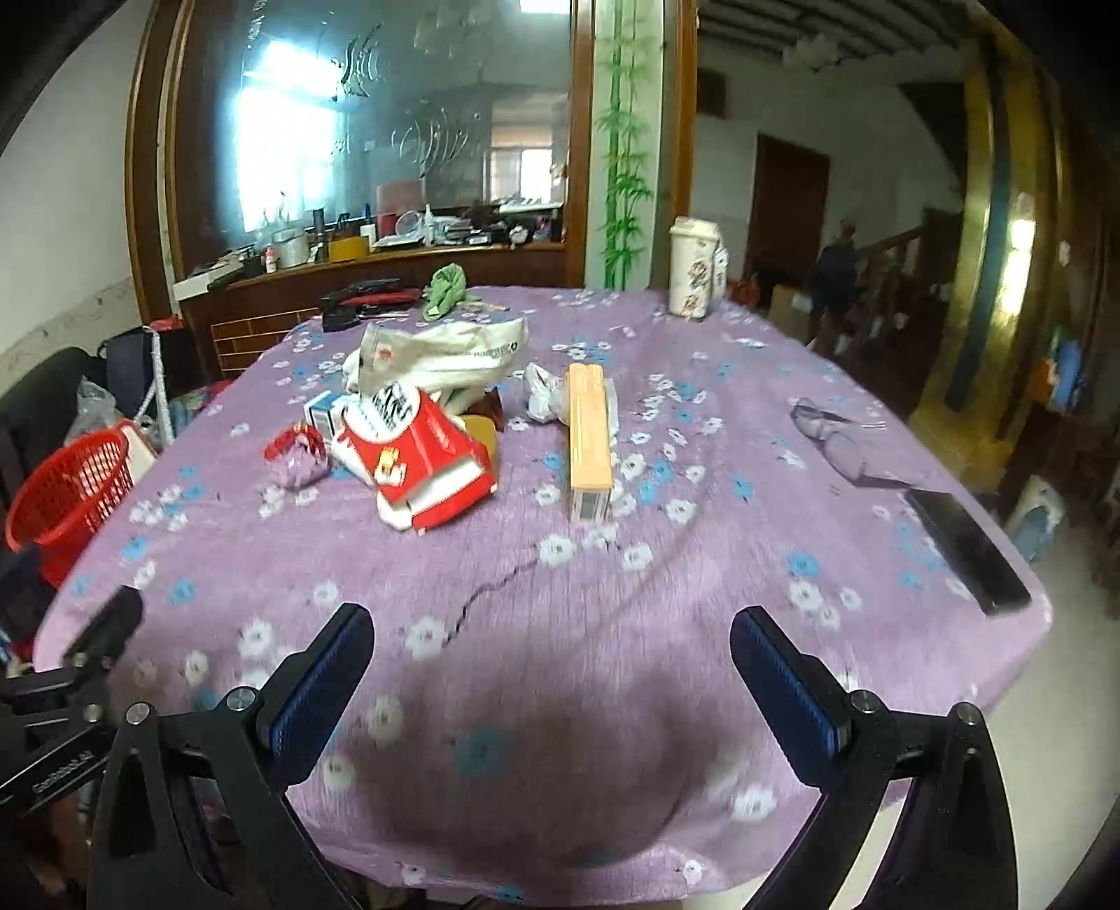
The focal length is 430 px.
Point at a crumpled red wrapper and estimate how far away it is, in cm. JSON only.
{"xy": [297, 453], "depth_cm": 28.8}
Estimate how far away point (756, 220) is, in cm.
362.9
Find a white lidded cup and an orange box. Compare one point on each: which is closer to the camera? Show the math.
White lidded cup: pixel (694, 270), depth: about 64.8 cm
Orange box: pixel (588, 432), depth: about 26.3 cm
Depths: 26.3 < 64.8
Closer to the camera: orange box
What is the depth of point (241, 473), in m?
0.31
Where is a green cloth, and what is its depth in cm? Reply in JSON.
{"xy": [446, 288], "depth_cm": 68.1}
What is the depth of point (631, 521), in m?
0.28
